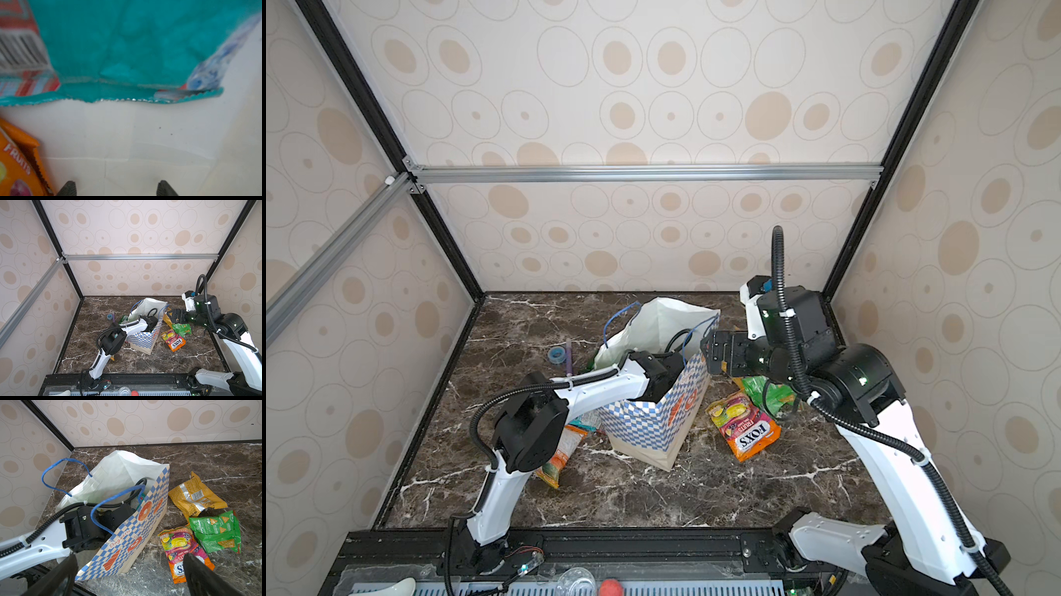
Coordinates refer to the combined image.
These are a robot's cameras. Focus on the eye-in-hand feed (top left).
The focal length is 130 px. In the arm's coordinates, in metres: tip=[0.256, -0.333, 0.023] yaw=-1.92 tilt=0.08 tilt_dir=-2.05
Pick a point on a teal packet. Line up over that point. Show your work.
Teal packet: pixel (123, 44)
Going straight down, the gripper lands at: (114, 179)
Error right in the image: about 0.003 m
Error up in the image: about 0.088 m
Image right, in the arm's axes = (cos(yaw), sin(yaw)) = (cos(-1.92), sin(-1.92)) = (-0.342, -0.940)
Image up, in the arm's axes = (-sin(yaw), cos(yaw)) = (0.940, -0.342)
Move = error right * image right + error up * image up = 0.003 * (-0.342, -0.940) + 0.088 * (0.940, -0.342) = (0.082, -0.033) m
New position = tip + move = (0.256, -0.333) + (0.082, -0.033) = (0.338, -0.366) m
Length of the move = sqrt(0.082^2 + (-0.033)^2) = 0.088 m
Lined up before the move (within 0.02 m)? 0.088 >= 0.02, so no
